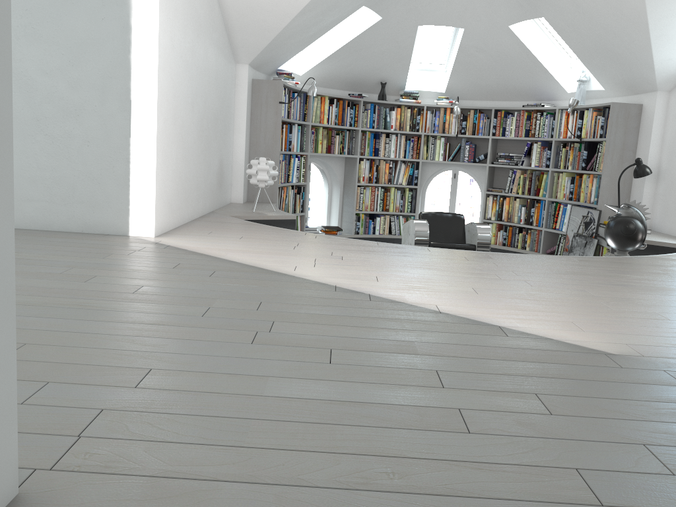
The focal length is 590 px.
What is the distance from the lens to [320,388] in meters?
1.57

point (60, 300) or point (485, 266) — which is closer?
point (60, 300)

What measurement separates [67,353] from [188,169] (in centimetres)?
299

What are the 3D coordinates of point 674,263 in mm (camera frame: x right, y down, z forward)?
(2367, 196, 4118)

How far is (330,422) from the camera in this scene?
1377 mm

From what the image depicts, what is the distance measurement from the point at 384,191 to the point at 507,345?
253 inches

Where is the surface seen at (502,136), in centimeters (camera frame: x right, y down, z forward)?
(224, -136, 796)

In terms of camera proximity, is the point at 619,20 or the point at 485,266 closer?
the point at 485,266

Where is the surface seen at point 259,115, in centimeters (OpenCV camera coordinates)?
(-87, -134, 653)

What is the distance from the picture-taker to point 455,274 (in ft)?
10.6

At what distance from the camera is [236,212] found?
218 inches

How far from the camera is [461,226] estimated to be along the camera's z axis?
660cm

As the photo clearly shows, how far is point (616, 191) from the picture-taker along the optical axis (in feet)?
21.7

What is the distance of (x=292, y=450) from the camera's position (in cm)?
124

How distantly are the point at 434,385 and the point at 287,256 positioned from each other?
1.91 metres

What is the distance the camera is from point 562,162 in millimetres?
7362

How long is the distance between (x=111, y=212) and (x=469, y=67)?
5.57 metres

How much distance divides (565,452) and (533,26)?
679cm

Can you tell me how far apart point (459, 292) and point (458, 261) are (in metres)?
0.87

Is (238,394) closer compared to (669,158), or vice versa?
(238,394)

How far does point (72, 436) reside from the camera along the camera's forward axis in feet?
4.05

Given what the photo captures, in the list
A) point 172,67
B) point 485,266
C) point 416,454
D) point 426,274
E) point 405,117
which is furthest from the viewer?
point 405,117

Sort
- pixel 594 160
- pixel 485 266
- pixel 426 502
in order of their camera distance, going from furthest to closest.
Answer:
pixel 594 160, pixel 485 266, pixel 426 502
